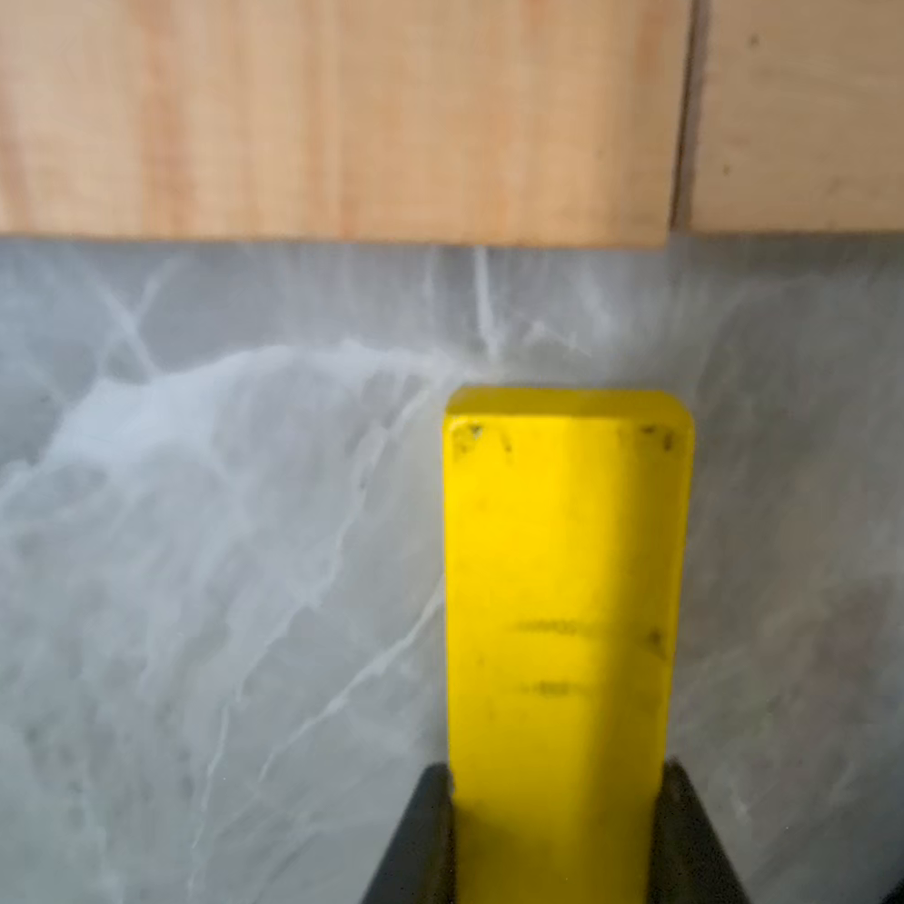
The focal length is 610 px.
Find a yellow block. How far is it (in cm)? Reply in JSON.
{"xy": [569, 468], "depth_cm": 7.5}
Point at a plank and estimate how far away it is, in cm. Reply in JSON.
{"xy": [896, 104], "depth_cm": 7.1}
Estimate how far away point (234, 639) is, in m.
0.086
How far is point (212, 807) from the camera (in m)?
0.095
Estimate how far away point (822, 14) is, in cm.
6.5
